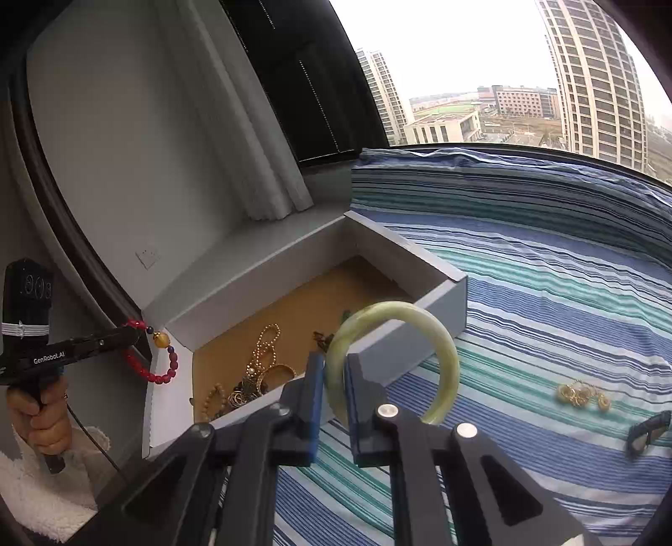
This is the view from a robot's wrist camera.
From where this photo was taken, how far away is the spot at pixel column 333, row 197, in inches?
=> 33.8 in
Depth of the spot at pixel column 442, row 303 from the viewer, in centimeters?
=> 27.8 cm
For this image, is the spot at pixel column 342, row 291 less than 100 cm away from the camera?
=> Yep
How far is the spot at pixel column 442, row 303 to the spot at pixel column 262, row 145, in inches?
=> 31.9 in
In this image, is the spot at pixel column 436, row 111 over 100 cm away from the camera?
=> Nope
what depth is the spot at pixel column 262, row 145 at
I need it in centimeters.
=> 77.6 cm
